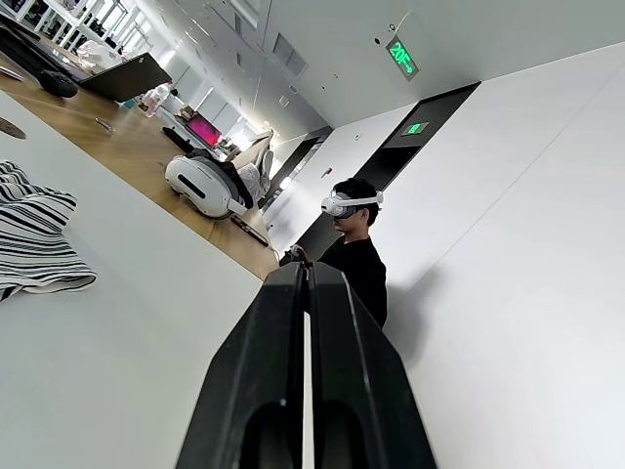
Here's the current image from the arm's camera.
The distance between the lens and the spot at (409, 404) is 0.06 m.
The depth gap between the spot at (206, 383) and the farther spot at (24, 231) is 0.18 m.
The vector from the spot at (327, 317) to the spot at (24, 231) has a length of 0.30 m.
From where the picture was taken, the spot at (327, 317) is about 0.07 m away.
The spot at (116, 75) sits 0.93 m from the camera.
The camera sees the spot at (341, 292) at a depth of 0.07 m.
